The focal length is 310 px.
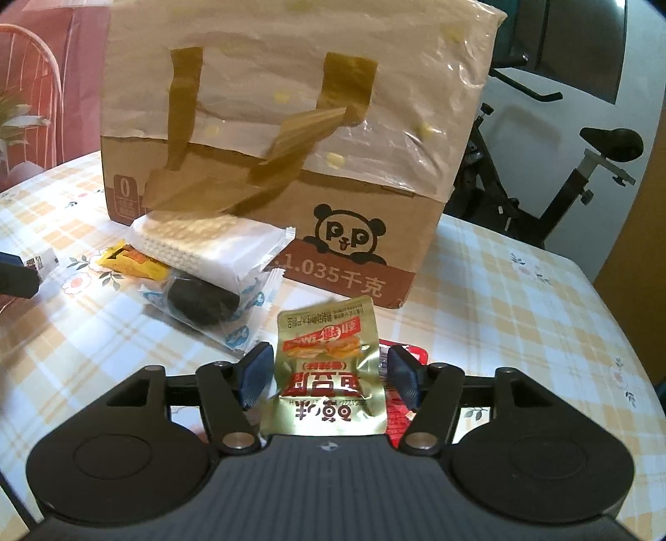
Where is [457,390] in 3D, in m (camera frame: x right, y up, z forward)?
(0.035, -0.032, 0.076)

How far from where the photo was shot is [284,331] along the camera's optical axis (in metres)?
0.152

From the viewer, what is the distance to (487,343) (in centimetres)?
20.9

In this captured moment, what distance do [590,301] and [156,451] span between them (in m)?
0.458

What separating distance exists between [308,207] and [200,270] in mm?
79

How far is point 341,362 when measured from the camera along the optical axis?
0.134m

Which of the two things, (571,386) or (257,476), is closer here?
(257,476)

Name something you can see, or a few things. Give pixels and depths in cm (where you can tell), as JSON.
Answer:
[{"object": "exercise bike", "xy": [566, 195], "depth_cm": 78.6}, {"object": "gold snack packet", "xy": [329, 366], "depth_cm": 13.3}, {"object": "tall cardboard box", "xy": [291, 125]}, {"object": "white wafer pack", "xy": [208, 246], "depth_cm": 16.3}, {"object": "red packet", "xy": [395, 418]}]

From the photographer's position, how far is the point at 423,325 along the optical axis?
0.216 metres

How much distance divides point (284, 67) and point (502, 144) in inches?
56.65

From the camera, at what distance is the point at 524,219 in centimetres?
95.4

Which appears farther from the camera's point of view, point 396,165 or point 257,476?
point 396,165

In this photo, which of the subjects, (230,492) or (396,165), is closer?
(230,492)

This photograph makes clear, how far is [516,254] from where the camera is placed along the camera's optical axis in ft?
1.208

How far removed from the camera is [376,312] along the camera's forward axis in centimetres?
21.7

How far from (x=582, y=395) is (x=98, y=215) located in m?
0.482

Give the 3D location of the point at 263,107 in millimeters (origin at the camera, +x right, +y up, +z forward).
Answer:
(-39, 100, 165)

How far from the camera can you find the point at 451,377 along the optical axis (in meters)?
0.084
